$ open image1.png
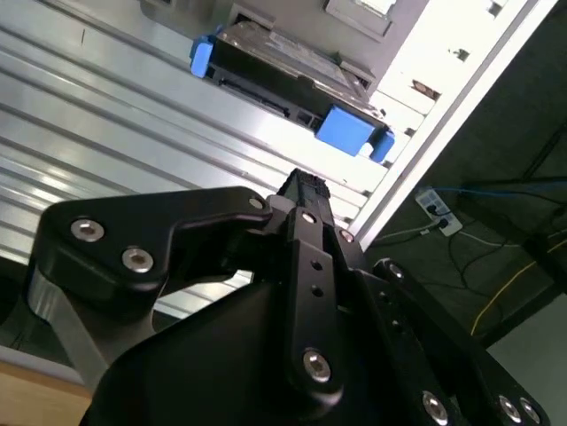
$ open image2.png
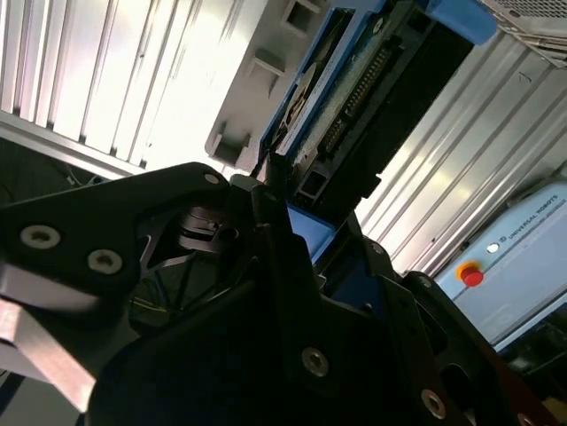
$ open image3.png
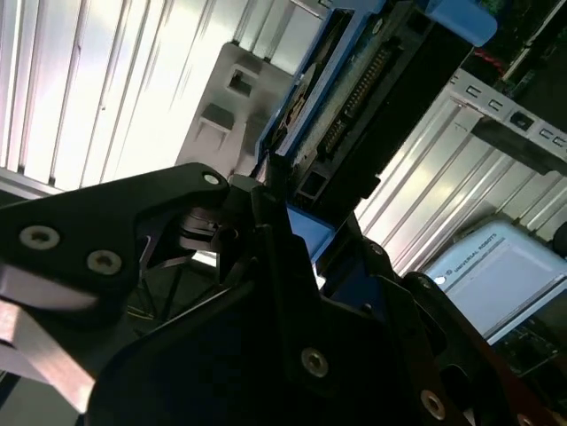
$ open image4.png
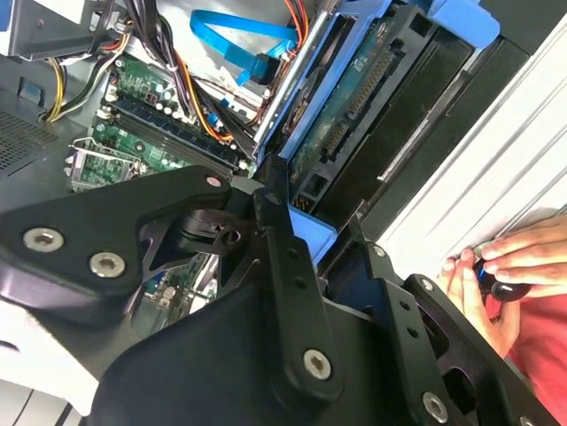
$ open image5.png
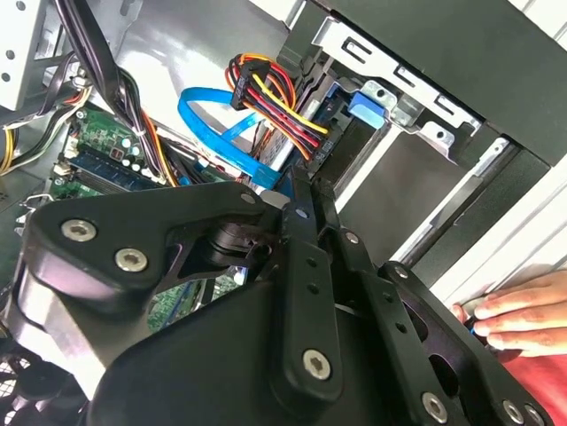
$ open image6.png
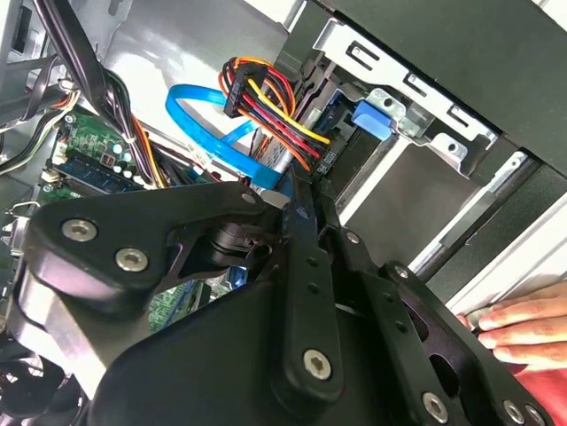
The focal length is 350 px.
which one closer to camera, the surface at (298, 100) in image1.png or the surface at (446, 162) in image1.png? surface at (298, 100) in image1.png
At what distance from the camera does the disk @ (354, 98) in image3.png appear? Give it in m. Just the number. 0.12
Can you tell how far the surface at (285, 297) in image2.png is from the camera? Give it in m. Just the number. 0.08
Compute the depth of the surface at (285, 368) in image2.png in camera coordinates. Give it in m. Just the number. 0.06
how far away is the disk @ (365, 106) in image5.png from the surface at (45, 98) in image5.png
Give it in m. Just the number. 0.21
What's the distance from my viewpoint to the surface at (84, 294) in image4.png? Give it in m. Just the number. 0.06
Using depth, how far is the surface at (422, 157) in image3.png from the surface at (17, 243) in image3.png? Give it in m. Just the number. 0.48
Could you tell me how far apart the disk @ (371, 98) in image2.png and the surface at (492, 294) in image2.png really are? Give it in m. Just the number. 0.56
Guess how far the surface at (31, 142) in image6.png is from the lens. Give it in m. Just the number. 0.29
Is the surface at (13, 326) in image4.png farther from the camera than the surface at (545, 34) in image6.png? No
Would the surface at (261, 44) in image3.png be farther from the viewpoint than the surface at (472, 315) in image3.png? No
